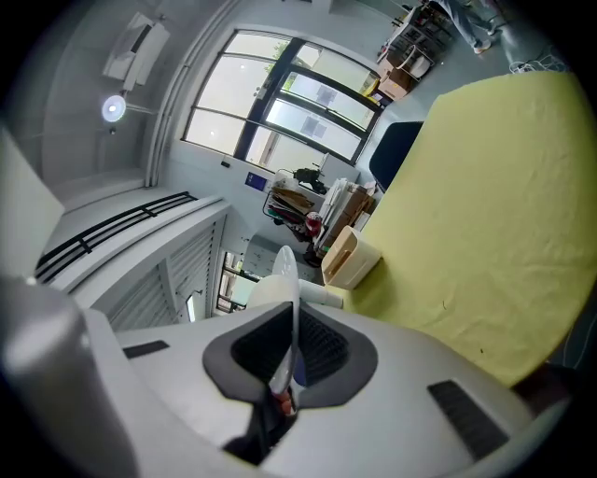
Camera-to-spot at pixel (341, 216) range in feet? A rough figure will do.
7
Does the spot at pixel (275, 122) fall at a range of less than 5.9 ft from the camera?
No
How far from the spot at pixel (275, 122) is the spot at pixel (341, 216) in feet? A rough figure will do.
9
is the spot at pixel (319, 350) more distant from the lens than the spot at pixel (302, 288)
No
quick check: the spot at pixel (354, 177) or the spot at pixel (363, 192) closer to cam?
spot at pixel (363, 192)
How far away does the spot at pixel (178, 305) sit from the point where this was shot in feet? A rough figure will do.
8
